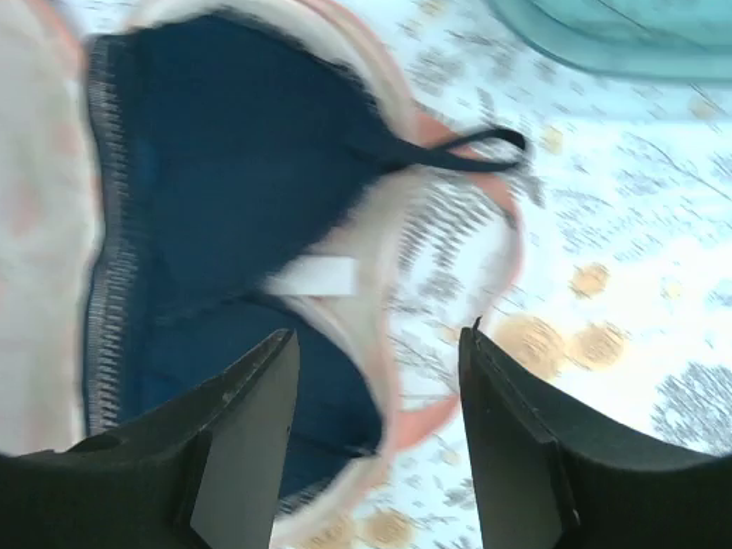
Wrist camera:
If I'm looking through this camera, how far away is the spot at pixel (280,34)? 270mm
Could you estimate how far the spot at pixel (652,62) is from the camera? 284mm
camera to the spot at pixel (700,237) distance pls 294mm
